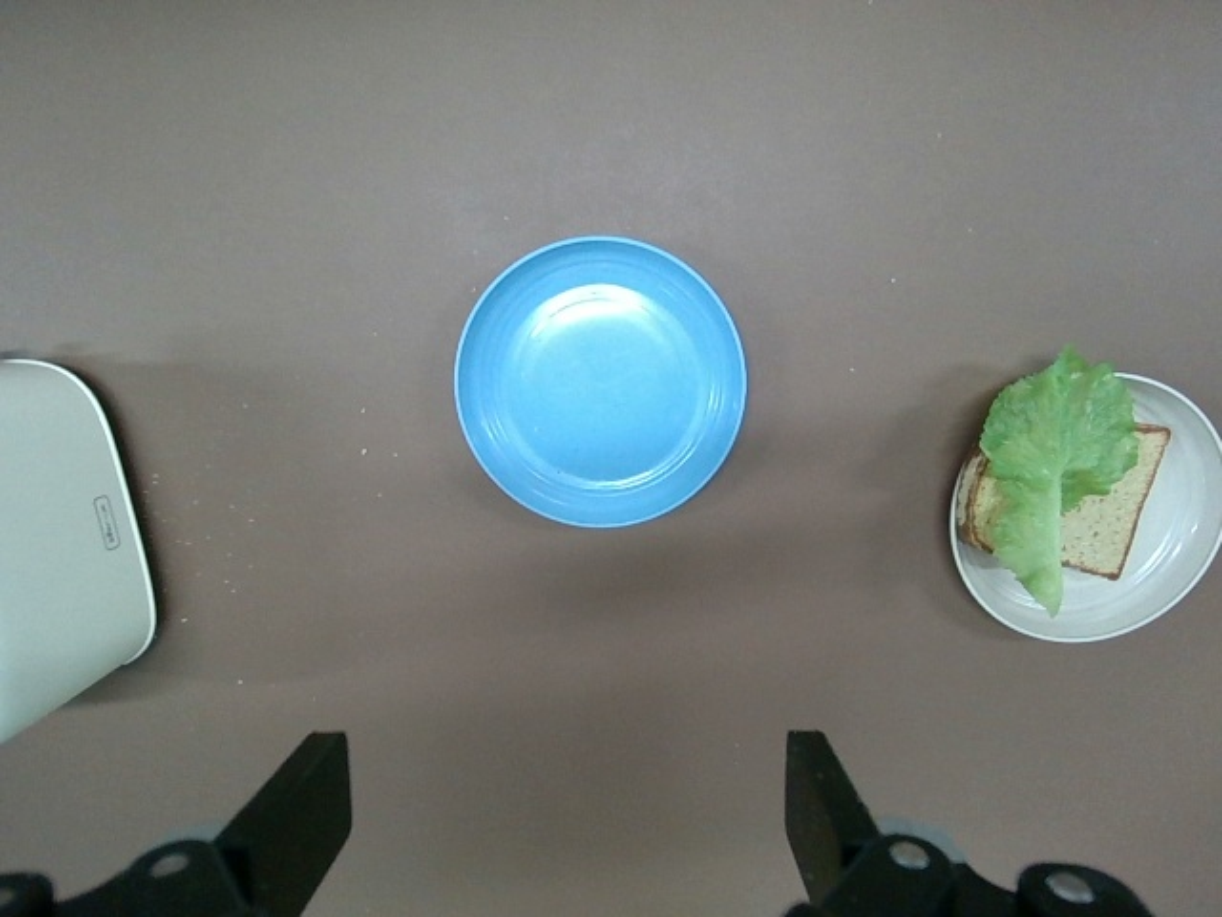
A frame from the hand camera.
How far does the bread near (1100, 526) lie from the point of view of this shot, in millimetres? Close to 522 mm.
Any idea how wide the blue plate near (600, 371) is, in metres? Roughly 0.198 m.
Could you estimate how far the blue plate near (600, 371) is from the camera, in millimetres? Approximately 518 mm.
